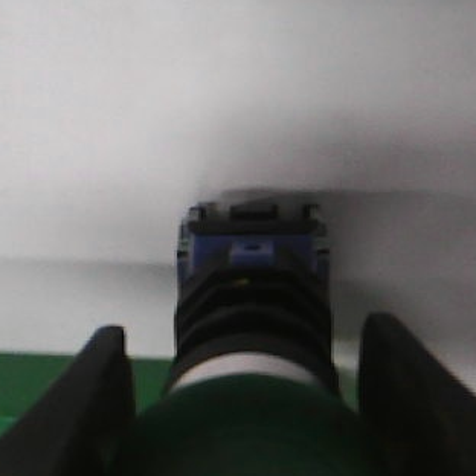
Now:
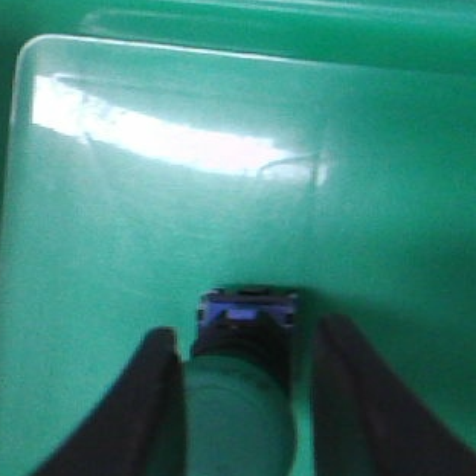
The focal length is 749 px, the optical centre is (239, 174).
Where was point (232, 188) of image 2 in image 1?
out of view
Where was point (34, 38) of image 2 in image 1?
out of view
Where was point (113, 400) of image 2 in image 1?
on the gripper
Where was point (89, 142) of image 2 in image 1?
out of view
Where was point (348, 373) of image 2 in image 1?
on the gripper
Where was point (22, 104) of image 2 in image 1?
out of view
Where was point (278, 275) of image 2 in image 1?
out of view
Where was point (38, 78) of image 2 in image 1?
out of view
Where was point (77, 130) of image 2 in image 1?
out of view
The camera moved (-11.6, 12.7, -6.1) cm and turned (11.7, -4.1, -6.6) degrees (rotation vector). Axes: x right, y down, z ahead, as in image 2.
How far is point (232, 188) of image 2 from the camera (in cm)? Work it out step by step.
In image 1: out of view, so can't triangulate
Estimated depth ≈ 24.8 cm
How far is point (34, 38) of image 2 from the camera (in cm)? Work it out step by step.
In image 1: out of view, so can't triangulate
Estimated depth ≈ 25.0 cm
